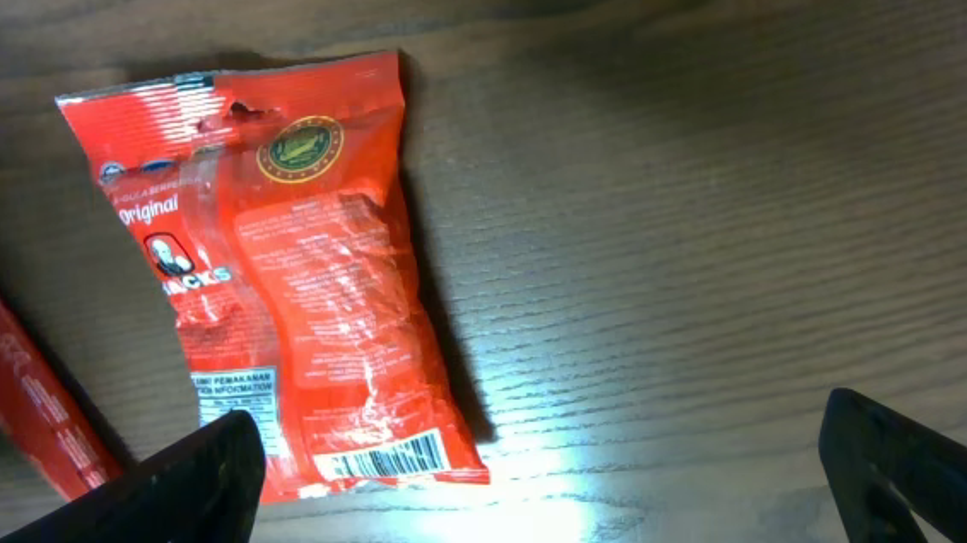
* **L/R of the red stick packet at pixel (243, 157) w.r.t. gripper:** left
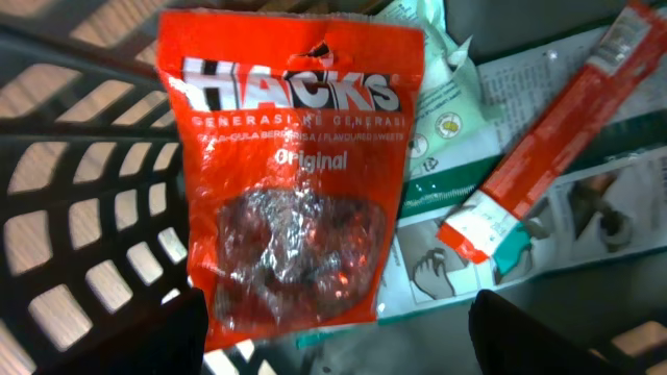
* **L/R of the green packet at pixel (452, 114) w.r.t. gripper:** right
